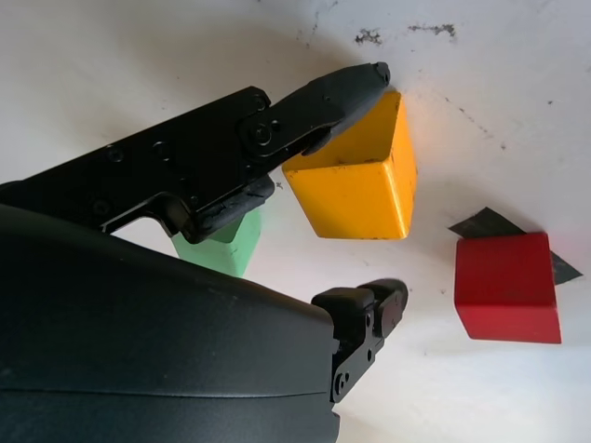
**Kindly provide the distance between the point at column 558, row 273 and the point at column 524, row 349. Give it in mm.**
approx 133 mm

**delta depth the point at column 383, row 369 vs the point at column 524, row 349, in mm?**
That's about 140 mm.

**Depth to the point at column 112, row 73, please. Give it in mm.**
Looks like 204 mm.

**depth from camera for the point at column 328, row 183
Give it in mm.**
Close to 154 mm.

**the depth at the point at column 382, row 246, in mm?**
Around 258 mm.

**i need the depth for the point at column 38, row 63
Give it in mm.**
That's 215 mm.

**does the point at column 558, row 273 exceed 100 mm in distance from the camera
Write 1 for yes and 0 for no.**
1

